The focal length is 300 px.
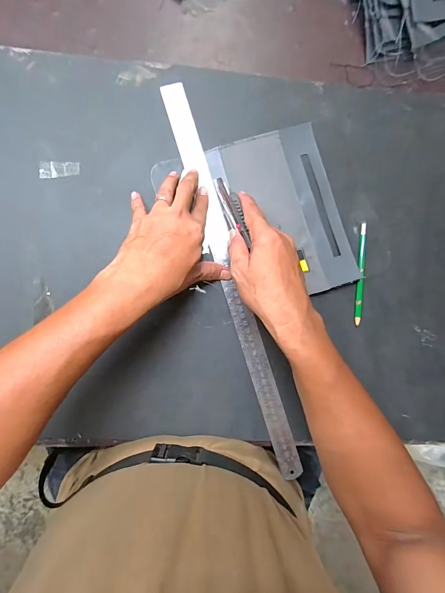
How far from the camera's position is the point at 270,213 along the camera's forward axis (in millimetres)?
398

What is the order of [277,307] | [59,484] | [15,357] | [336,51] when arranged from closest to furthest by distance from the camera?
[15,357]
[277,307]
[336,51]
[59,484]

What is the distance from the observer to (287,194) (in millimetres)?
400

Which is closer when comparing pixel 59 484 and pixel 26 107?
pixel 26 107

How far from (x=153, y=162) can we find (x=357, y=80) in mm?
304

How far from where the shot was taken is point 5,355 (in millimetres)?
243

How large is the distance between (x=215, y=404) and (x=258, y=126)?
367mm

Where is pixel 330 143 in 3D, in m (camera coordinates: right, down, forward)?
(0.145, -0.206, 0.408)

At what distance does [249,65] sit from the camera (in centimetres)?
41.2

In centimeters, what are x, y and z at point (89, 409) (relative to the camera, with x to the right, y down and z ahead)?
(-16.9, 14.4, 38.6)

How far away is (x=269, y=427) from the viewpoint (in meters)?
0.392

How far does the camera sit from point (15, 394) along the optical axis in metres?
0.234

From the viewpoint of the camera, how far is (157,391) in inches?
15.46

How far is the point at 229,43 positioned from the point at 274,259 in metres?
0.320

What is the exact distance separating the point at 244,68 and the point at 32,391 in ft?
1.500

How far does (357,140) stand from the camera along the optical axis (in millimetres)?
412

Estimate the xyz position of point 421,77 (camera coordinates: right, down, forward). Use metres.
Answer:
(0.277, -0.304, 0.421)

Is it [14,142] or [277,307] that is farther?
[14,142]

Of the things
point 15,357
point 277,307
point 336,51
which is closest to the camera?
point 15,357

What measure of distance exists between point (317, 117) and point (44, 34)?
369mm

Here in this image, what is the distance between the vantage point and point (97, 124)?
380 millimetres

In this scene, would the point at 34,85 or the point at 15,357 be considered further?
the point at 34,85

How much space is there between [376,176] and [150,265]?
0.333 m
